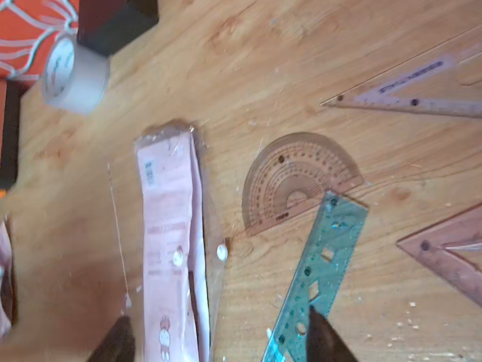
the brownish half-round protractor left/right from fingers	6.1 cm right
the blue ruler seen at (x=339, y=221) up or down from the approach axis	down
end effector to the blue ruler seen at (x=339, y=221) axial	12.2 cm
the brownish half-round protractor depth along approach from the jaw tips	15.9 cm
